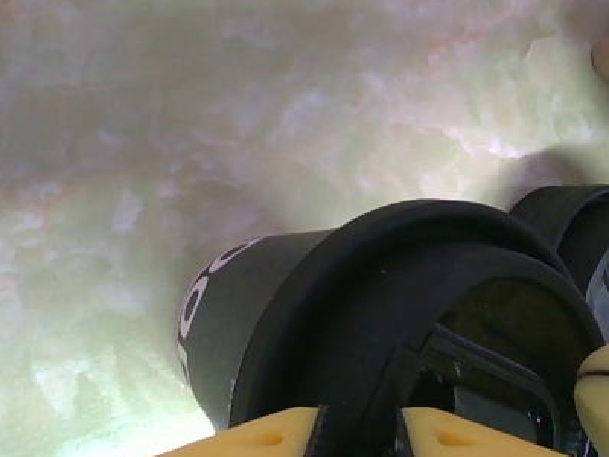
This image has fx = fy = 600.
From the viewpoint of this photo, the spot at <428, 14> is two hundred forty-eight millimetres away.
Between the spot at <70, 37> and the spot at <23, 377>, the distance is one hundred five millimetres.
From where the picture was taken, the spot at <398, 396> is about ninety-five millimetres away.
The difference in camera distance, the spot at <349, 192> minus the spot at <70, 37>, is forty-four millimetres.
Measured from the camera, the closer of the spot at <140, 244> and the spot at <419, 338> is the spot at <419, 338>.
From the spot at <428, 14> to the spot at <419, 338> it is one hundred eighty-nine millimetres.
